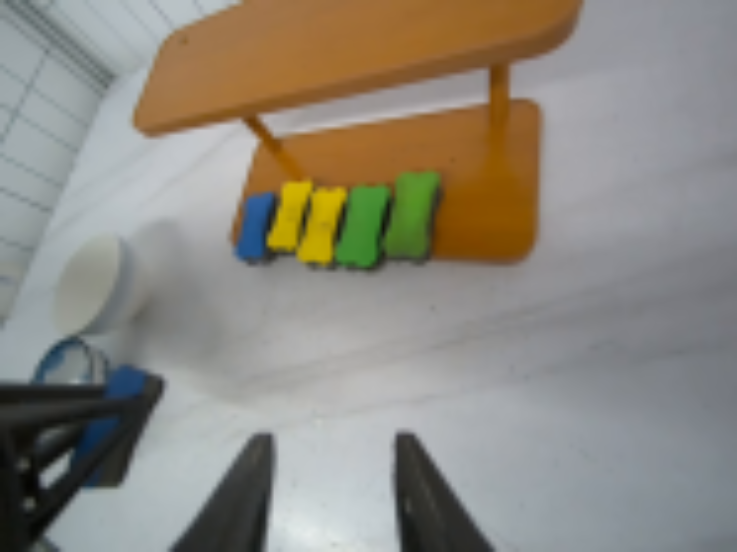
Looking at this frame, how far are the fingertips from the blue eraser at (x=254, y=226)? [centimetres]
25.9 cm
